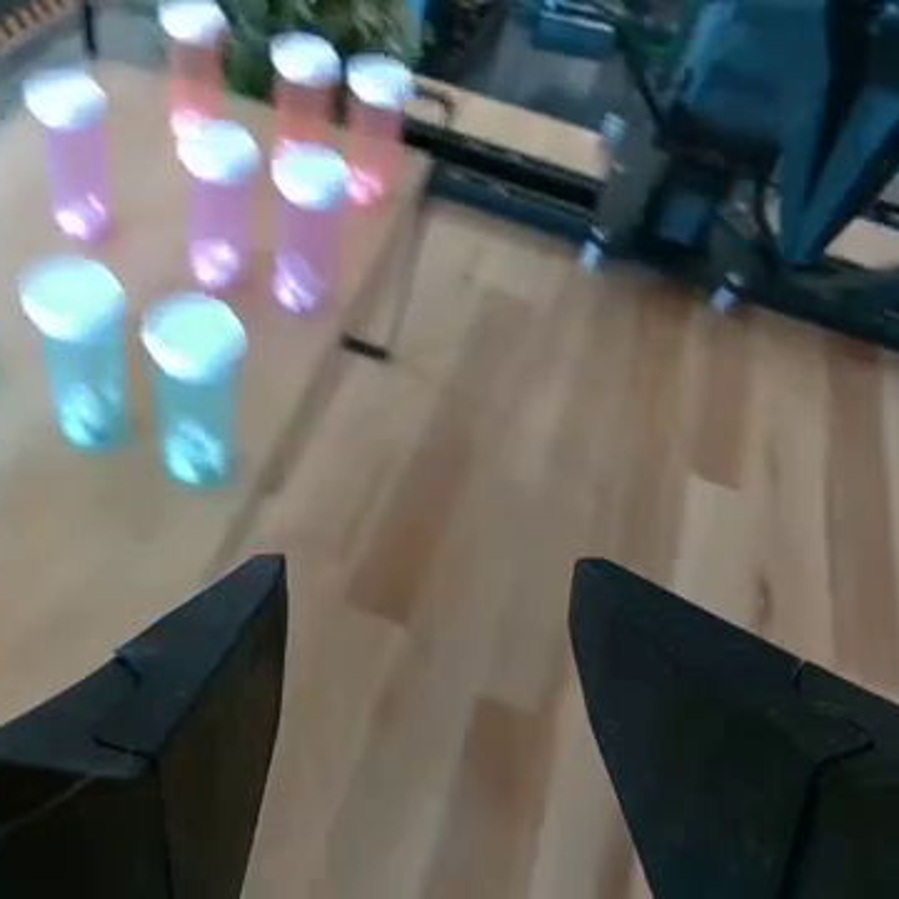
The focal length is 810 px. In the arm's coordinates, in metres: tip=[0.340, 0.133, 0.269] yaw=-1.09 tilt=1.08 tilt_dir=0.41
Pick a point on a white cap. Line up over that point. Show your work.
White cap: at (196, 338)
Where the gripper would land: below the image
Error right in the image: about -0.053 m
Error up in the image: about 0.123 m
Image right, in the arm's axes = (cos(yaw), sin(yaw)) = (cos(-1.09), sin(-1.09)) = (0.462, -0.887)
Image up, in the arm's axes = (-sin(yaw), cos(yaw)) = (0.887, 0.462)
Move = error right * image right + error up * image up = -0.053 * (0.462, -0.887) + 0.123 * (0.887, 0.462) = (0.085, 0.104) m
Target = tip + move = (0.340, 0.133) + (0.085, 0.104) = (0.425, 0.237) m
Length of the move = sqrt(0.085^2 + 0.104^2) = 0.134 m
Lined up before moving (within 0.02 m)? 0.134 >= 0.02, so no
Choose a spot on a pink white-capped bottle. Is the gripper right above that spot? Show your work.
Pink white-capped bottle: at (68, 103)
Where the gripper would land: below the image
Error right in the image: about -0.118 m
Error up in the image: about 0.243 m
Image right, in the arm's axes = (cos(yaw), sin(yaw)) = (cos(-1.09), sin(-1.09)) = (0.462, -0.887)
Image up, in the arm's axes = (-sin(yaw), cos(yaw)) = (0.887, 0.462)
Move = error right * image right + error up * image up = -0.118 * (0.462, -0.887) + 0.243 * (0.887, 0.462) = (0.161, 0.217) m
Target = tip + move = (0.340, 0.133) + (0.161, 0.217) = (0.501, 0.350) m
Length of the move = sqrt(0.161^2 + 0.217^2) = 0.270 m
Lined up (within 0.02 m)? 0.270 >= 0.02, so no
